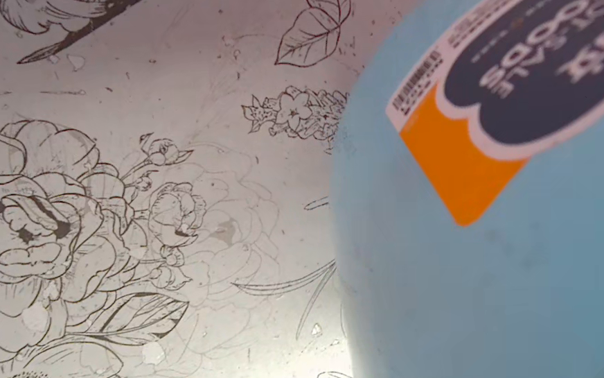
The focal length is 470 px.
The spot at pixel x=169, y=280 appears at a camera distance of 27.0 cm.
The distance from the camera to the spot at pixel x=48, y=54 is 25.7 cm.
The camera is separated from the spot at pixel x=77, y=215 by 26.4 cm.
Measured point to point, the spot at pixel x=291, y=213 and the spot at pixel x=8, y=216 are 13.5 cm apart.
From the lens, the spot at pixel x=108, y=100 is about 26.1 cm away.
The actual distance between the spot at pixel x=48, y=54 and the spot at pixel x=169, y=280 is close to 11.8 cm.
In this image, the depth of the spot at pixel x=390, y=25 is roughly 26.9 cm.
